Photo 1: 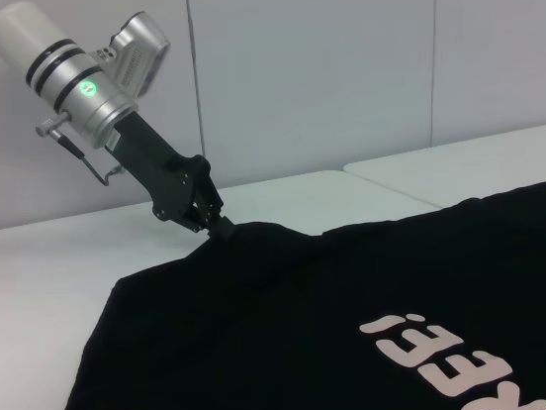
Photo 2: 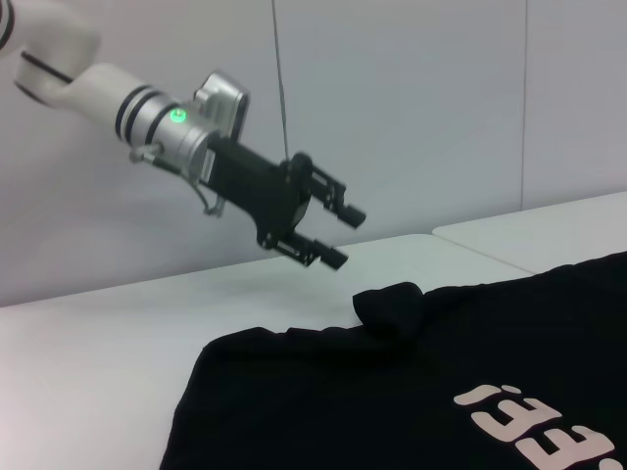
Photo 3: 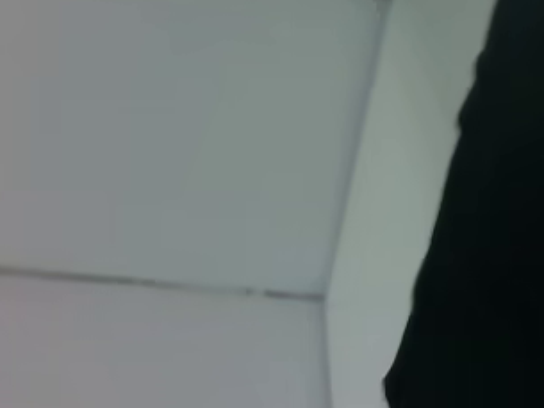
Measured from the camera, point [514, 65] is 59 cm away.
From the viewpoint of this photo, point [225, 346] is 116 cm away.
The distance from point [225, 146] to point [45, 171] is 18 cm.
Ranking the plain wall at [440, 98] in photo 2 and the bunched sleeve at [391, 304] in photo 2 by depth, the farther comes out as the plain wall.
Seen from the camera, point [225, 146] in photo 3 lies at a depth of 109 cm.
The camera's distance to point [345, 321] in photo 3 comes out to 109 cm.
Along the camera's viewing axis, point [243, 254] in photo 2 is 81 cm out.
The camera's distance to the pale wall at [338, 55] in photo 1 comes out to 86 cm.
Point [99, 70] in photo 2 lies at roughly 55 cm from the camera.
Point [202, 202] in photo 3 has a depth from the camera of 113 cm.
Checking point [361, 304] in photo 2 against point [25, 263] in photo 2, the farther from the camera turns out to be point [25, 263] in photo 2.
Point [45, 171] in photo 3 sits 110 cm from the camera.
